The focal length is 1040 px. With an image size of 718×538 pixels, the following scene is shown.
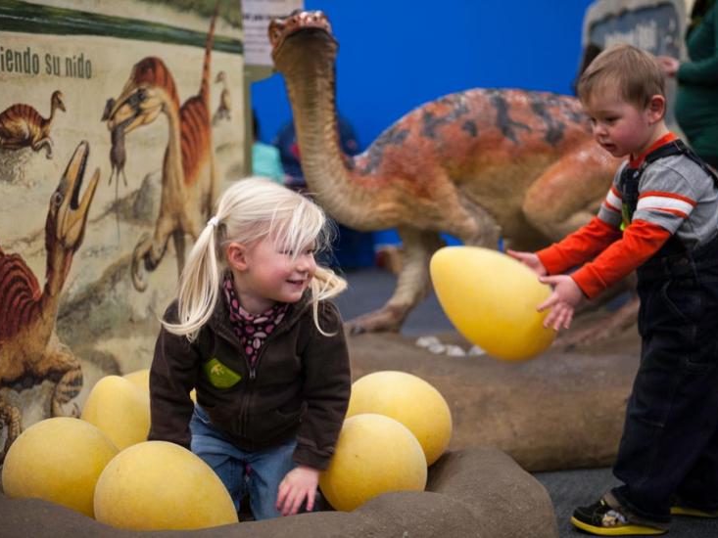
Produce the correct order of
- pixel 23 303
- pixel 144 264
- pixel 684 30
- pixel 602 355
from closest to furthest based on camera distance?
pixel 23 303 → pixel 144 264 → pixel 602 355 → pixel 684 30

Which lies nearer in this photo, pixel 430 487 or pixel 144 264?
pixel 430 487

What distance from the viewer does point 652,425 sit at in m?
2.36

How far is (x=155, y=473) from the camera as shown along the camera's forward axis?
168 centimetres

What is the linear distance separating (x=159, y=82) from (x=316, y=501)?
1.31m

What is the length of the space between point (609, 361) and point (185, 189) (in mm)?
1381

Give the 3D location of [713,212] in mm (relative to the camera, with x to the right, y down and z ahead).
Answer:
(774, -123, 2272)

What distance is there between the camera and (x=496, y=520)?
172 centimetres

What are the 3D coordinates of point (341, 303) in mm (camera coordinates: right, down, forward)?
(-109, 216, 6478)

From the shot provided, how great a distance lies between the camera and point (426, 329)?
5.57 meters

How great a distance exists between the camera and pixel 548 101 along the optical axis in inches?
141

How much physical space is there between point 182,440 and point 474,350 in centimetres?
171

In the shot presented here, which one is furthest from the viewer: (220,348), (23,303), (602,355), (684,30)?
(684,30)

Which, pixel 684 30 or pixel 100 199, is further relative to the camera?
pixel 684 30

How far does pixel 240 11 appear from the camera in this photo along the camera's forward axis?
3132mm

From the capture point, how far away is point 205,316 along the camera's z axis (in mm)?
1825

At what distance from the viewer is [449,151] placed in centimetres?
346

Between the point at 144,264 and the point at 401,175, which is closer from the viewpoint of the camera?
the point at 144,264

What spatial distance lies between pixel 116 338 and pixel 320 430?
1.00 metres

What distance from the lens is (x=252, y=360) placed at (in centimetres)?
187

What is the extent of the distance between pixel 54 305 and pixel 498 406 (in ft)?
4.13

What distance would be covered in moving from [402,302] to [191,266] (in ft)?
6.26

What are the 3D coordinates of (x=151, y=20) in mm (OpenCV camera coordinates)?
(-533, -640, 2689)
